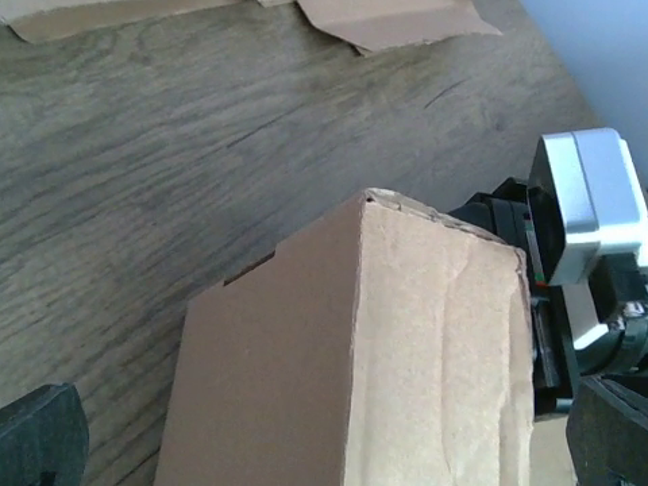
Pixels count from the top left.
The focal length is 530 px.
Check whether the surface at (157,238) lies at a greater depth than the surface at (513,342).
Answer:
Yes
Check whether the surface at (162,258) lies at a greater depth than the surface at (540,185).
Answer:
Yes
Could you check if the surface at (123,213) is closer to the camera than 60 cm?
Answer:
Yes
